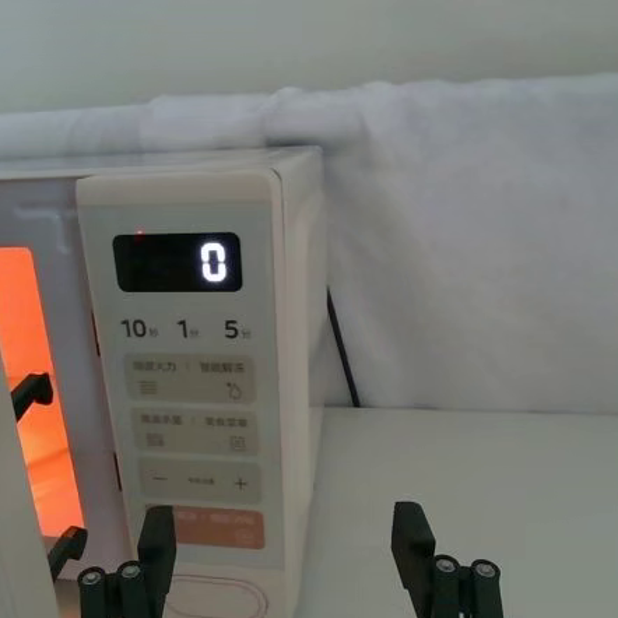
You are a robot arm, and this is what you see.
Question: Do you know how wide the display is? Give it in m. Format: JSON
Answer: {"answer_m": 0.023}

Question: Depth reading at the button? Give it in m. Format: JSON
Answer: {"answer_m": 0.281}

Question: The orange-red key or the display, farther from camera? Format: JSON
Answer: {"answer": "orange-red key"}

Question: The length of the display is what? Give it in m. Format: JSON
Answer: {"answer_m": 0.052}

